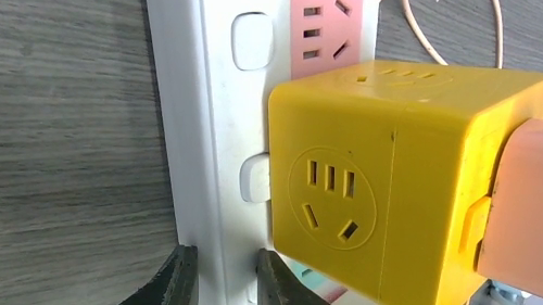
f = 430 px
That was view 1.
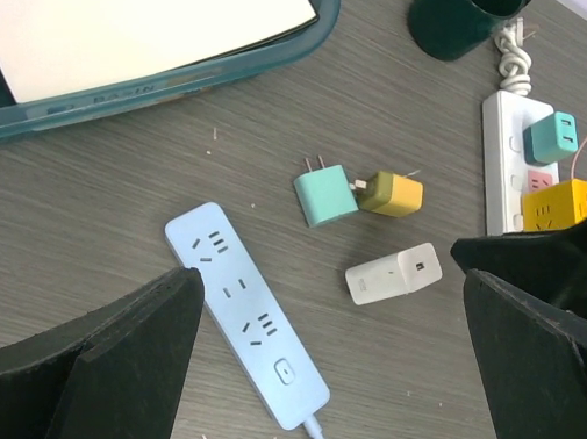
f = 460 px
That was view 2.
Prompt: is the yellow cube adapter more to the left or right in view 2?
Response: right

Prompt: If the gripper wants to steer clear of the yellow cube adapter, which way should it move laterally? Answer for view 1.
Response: left

